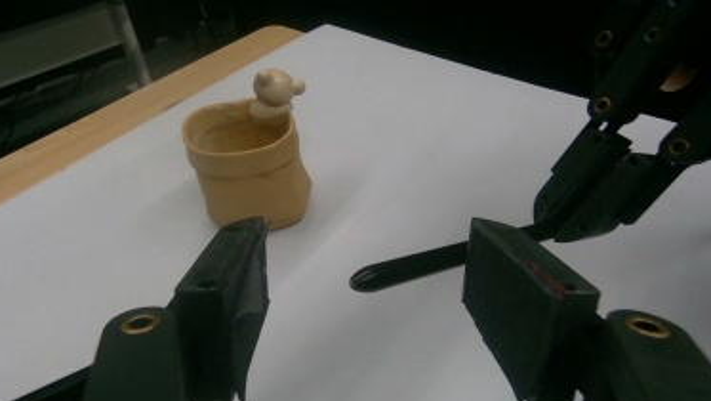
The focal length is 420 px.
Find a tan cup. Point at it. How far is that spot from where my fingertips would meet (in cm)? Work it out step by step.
Where the fingertips would meet: at (363, 256), depth: about 11.4 cm
Tan cup: at (244, 159), depth: about 26.2 cm
Forward = object depth - fingertip depth = 26.2 - 11.4 = 14.8 cm
Right of the fingertips: about -6.2 cm
Down from the fingertips: about -5.2 cm
Distance = sqrt(forward^2 + right^2 + down^2) = sqrt(14.8^2 + (-6.2)^2 + (-5.2)^2) = 16.9 cm
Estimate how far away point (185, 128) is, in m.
0.28
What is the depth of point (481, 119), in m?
0.42
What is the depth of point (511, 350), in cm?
8.1
